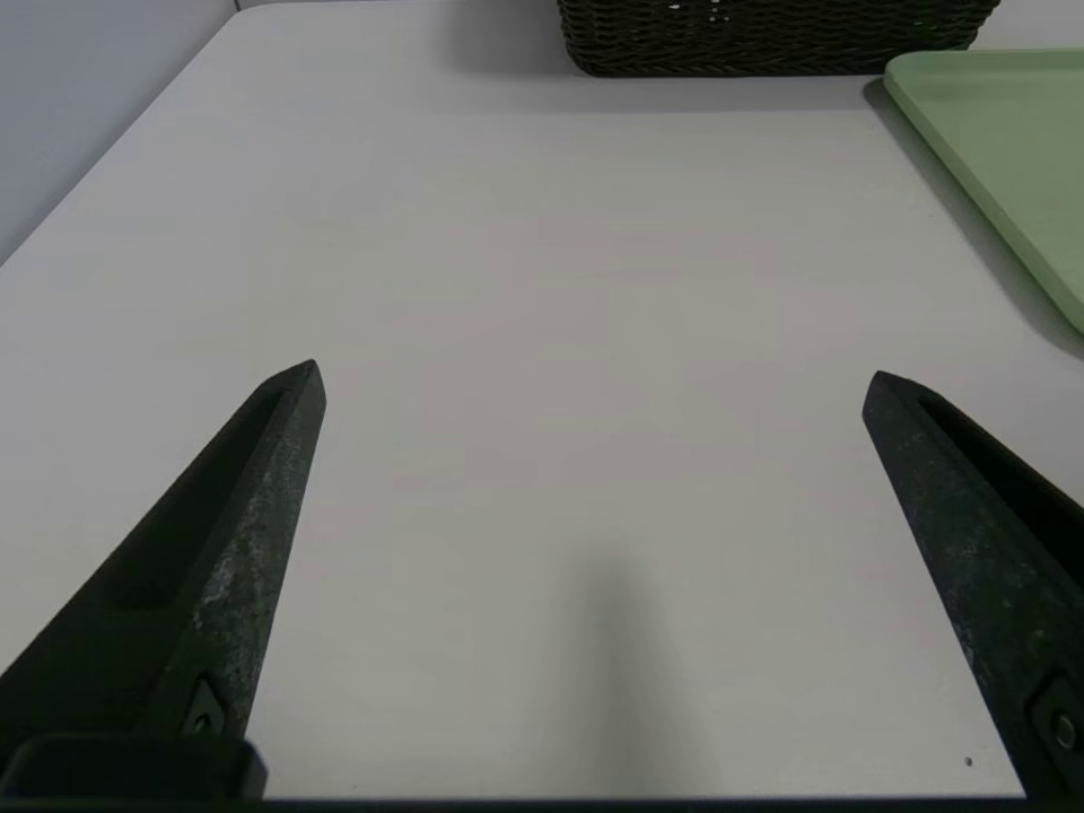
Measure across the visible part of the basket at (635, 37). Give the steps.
Actual size ≈ 23.3 cm
Edges: (565, 38), (973, 38)
Size in pixels = 973 - 565 = 408 px
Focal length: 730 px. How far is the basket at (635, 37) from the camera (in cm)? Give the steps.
Depth = focal length × actual size / size in pixels = 730 × 23.3 / 408 = 41.7 cm
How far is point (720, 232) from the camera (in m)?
0.320
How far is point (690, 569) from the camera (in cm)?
20.6
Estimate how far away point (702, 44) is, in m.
0.417
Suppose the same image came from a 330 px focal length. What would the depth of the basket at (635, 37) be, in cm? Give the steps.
Depth = focal length × actual size / size in pixels = 330 × 23.3 / 408 = 18.8 cm
